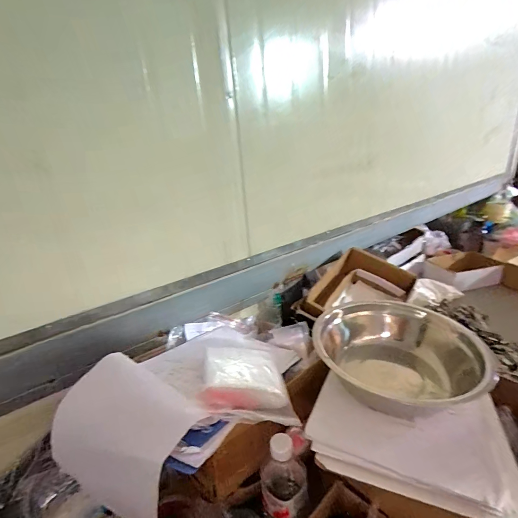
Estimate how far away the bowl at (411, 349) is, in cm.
49.8
